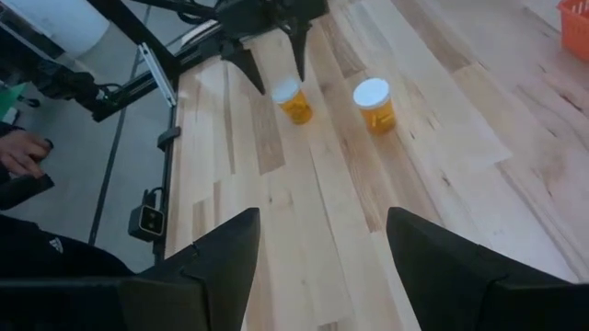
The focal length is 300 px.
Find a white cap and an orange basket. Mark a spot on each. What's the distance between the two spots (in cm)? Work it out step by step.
White cap: at (371, 92), depth: about 36.8 cm
Orange basket: at (573, 44), depth: about 33.9 cm
Gap in the image plane: about 22.8 cm
Depth gap = 36.8 - 33.9 = 2.9 cm
Total distance = sqrt(gap in the image plane^2 + depth gap^2) = sqrt(22.8^2 + 2.9^2) = 23.0 cm
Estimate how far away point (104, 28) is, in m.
3.632
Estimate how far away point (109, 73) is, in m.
3.041
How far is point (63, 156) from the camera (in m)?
2.724
